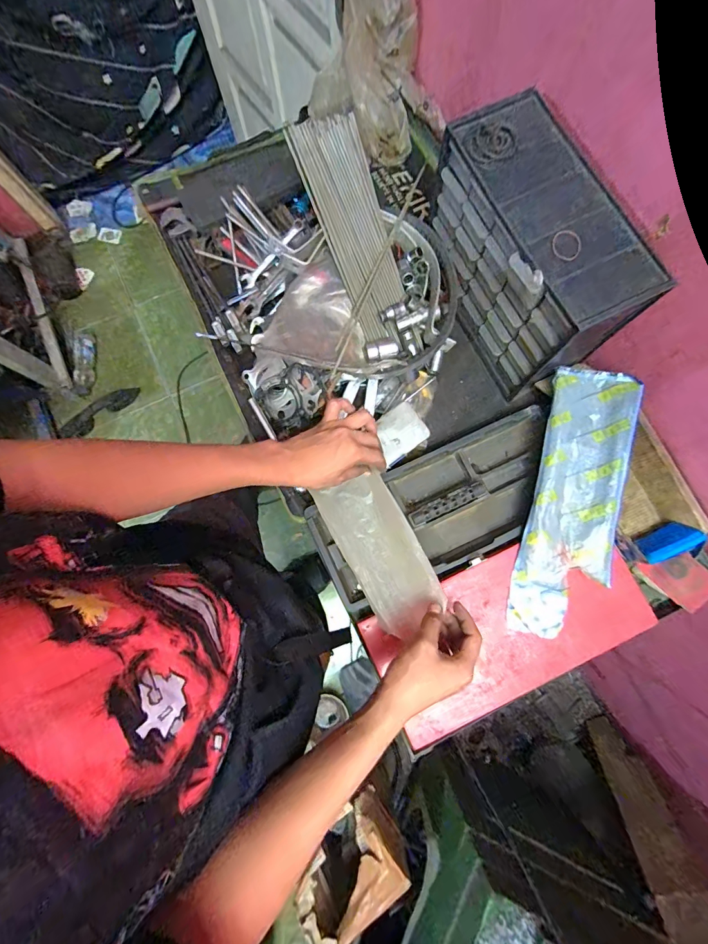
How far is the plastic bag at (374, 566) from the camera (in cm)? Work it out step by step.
Endpoints: (332, 486), (414, 634)
True span ≈ 22.7 cm
Apparent span = √((414 − 332)² + (634 − 486)²) = 169 px
Focal length ≈ 390 px
Distance from the camera = focal length × true span ÷ apparent span = 390 × 22.7 ÷ 169 = 52.4 cm
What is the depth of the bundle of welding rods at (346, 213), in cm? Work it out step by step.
Endpoints: (317, 120), (389, 337)
True span ≈ 33.5 cm
Apparent span = √((389 − 317)² + (337 − 120)²) = 229 px
Distance from the camera = focal length × true span ÷ apparent span = 390 × 33.5 ÷ 229 = 57.1 cm
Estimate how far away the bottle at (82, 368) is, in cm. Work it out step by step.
Endpoints: (82, 332), (84, 396)
True span ≈ 23.7 cm
Apparent span = √((84 − 82)² + (396 − 332)²) = 64 px
Distance from the camera = focal length × true span ÷ apparent span = 390 × 23.7 ÷ 64 = 144.4 cm
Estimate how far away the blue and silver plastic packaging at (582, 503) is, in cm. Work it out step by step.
Endpoints: (602, 371), (548, 640)
True span ≈ 37.3 cm
Apparent span = √((602 − 548)² + (640 − 371)²) = 274 px
Distance from the camera = focal length × true span ÷ apparent span = 390 × 37.3 ÷ 274 = 53.1 cm
